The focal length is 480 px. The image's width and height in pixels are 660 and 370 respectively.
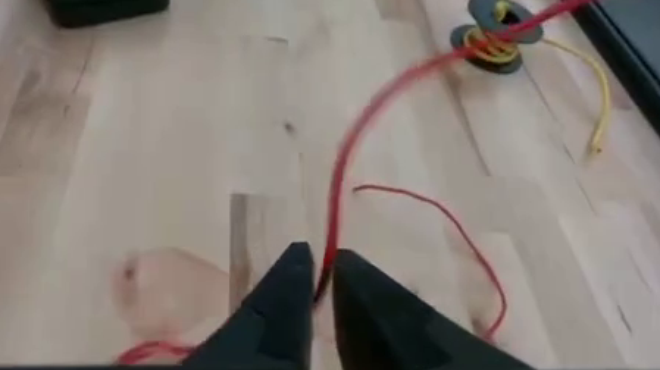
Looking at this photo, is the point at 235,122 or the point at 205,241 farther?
the point at 235,122

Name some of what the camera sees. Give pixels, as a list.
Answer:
- red cord (394,94)

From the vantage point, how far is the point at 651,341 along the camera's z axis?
11.58 inches

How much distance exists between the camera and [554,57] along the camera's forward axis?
46.6 cm

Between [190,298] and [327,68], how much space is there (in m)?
0.213

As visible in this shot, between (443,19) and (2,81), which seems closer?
(2,81)

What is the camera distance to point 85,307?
213 millimetres

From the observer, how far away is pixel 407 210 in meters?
0.304

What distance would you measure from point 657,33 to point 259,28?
2651 mm

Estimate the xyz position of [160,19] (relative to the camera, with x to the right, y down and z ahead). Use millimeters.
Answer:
(-131, -127, 353)

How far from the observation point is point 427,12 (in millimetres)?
459

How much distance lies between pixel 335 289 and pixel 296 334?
31mm

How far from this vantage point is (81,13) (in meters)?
0.318

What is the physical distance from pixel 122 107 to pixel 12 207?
0.302ft

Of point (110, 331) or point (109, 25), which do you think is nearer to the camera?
point (110, 331)

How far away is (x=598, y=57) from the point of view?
1.605 feet

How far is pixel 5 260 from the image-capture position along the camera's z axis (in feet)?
0.703

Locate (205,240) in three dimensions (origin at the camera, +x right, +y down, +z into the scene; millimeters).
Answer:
(-68, 30, 252)
